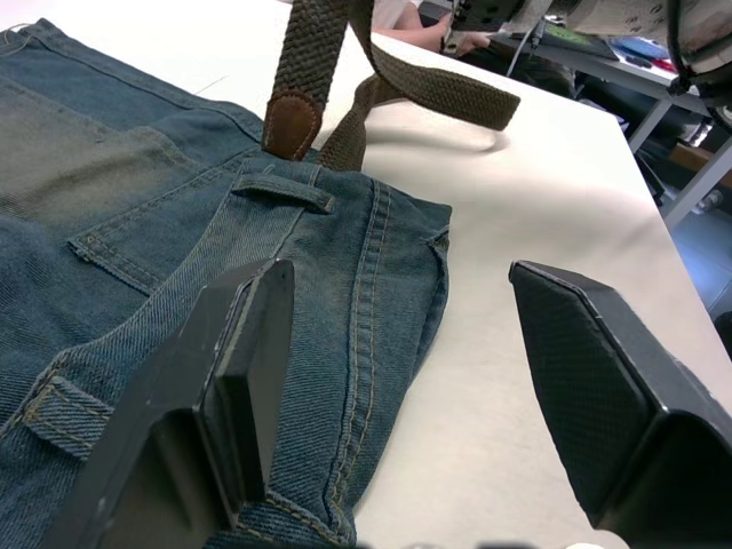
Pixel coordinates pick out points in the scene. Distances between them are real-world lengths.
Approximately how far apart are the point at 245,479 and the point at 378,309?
13.6 centimetres

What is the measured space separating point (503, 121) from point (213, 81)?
0.814 ft

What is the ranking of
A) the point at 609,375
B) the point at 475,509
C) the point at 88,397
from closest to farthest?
1. the point at 609,375
2. the point at 88,397
3. the point at 475,509

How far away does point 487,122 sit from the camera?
0.390m

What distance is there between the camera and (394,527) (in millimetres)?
148

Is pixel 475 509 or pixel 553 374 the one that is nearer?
pixel 553 374

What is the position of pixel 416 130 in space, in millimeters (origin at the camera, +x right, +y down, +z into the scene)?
(47, -127, 400)

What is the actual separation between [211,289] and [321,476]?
8.1cm

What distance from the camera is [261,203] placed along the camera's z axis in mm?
232

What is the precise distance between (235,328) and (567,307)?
0.169ft

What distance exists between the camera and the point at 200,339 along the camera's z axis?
6.1cm

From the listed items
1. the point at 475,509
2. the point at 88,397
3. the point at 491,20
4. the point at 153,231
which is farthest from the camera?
the point at 491,20

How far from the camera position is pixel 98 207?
21.4 cm

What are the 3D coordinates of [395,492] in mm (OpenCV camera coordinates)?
(11, 77, 157)

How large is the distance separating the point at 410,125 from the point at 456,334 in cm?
24.3

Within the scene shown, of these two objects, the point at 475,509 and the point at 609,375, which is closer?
the point at 609,375

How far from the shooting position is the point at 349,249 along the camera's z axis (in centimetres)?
22.2

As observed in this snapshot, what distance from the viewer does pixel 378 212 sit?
0.248 metres

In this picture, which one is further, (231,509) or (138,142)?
(138,142)

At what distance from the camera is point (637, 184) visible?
1.472ft

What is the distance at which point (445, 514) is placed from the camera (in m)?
0.156

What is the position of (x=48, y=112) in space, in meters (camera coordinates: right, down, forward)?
(-0.188, -0.096, 0.267)

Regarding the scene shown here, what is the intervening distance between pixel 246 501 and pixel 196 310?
29 mm
